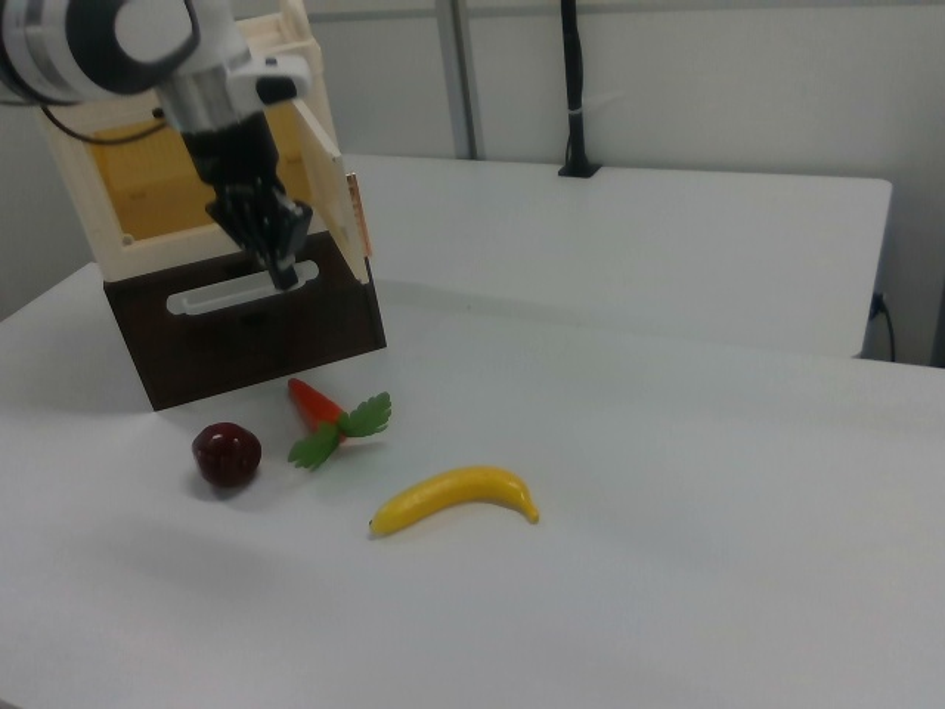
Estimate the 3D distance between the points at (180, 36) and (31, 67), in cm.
11.0
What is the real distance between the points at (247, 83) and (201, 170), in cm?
9.5
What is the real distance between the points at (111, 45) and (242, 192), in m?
0.206
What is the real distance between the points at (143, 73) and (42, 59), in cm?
7.1
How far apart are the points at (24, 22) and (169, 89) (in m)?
0.122
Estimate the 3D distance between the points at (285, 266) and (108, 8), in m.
0.296
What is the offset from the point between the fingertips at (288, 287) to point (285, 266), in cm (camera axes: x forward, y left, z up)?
-2.6, -0.3, 1.8
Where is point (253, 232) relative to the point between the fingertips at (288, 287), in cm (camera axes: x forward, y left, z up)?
-4.2, 2.5, 4.9
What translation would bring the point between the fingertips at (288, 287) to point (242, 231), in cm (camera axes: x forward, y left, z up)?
-4.4, 3.5, 5.0
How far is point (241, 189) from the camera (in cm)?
82.4
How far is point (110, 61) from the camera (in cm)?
64.3
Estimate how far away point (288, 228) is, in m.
0.814
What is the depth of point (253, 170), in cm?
79.2
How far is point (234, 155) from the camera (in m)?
0.779
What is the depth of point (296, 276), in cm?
88.3
